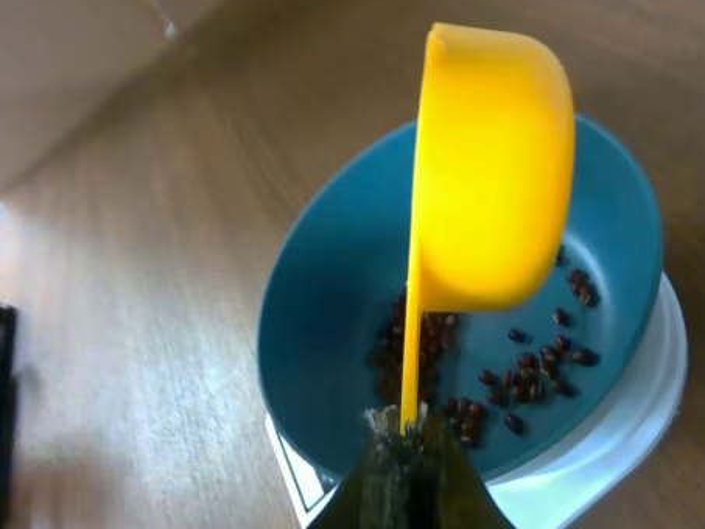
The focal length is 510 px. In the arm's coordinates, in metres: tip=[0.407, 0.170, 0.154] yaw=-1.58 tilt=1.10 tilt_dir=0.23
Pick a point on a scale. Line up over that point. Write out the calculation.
Scale: at (545, 492)
Where the gripper would land: (510, 489)
Offset right in the picture: about -0.007 m, ignoring height (the point only appears right of the landing spot because of the viewpoint)
Offset up in the picture: about 0.012 m
Picture right, in the arm's axes = (cos(yaw), sin(yaw)) = (cos(-1.58), sin(-1.58)) = (-0.009, -1.000)
Picture up, in the arm's axes = (-sin(yaw), cos(yaw)) = (1.000, -0.009)
Move = offset right * picture right + offset up * picture up = -0.007 * (-0.009, -1.000) + 0.012 * (1.000, -0.009) = (0.012, 0.007) m
New position = tip + move = (0.407, 0.170) + (0.012, 0.007) = (0.419, 0.177) m
Distance to move = sqrt(0.012^2 + 0.007^2) = 0.014 m
Already lined up (within 0.02 m)? 0.014 < 0.02, so yes
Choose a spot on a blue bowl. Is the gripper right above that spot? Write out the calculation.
Blue bowl: at (338, 277)
Where the gripper would land: (510, 489)
Offset right in the picture: about -0.091 m
Offset up in the picture: about 0.112 m
Picture right, in the arm's axes = (cos(yaw), sin(yaw)) = (cos(-1.58), sin(-1.58)) = (-0.009, -1.000)
Picture up, in the arm's axes = (-sin(yaw), cos(yaw)) = (1.000, -0.009)
Move = offset right * picture right + offset up * picture up = -0.091 * (-0.009, -1.000) + 0.112 * (1.000, -0.009) = (0.113, 0.090) m
New position = tip + move = (0.407, 0.170) + (0.113, 0.090) = (0.520, 0.260) m
Distance to move = sqrt(0.113^2 + 0.090^2) = 0.144 m
Lined up (within 0.02 m)? 0.144 >= 0.02, so no
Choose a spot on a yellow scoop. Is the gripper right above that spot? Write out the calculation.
Yellow scoop: at (497, 119)
Where the gripper would land: (510, 489)
Offset right in the picture: about 0.028 m, ignoring height (the point only appears left of the landing spot because of the viewpoint)
Offset up in the picture: about 0.050 m
Picture right, in the arm's axes = (cos(yaw), sin(yaw)) = (cos(-1.58), sin(-1.58)) = (-0.009, -1.000)
Picture up, in the arm's axes = (-sin(yaw), cos(yaw)) = (1.000, -0.009)
Move = offset right * picture right + offset up * picture up = 0.028 * (-0.009, -1.000) + 0.050 * (1.000, -0.009) = (0.050, -0.028) m
New position = tip + move = (0.407, 0.170) + (0.050, -0.028) = (0.457, 0.142) m
Distance to move = sqrt(0.050^2 + (-0.028)^2) = 0.057 m
Lined up (within 0.02 m)? 0.057 >= 0.02, so no
